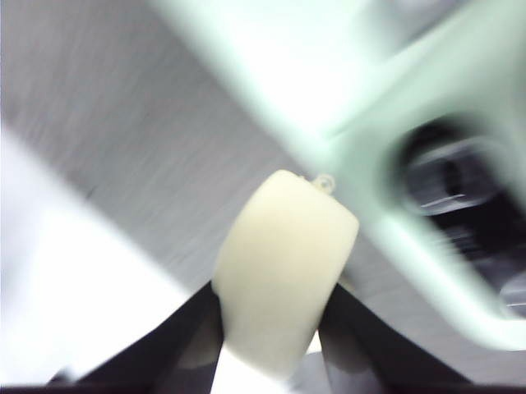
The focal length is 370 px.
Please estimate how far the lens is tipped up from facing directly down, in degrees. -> 16 deg
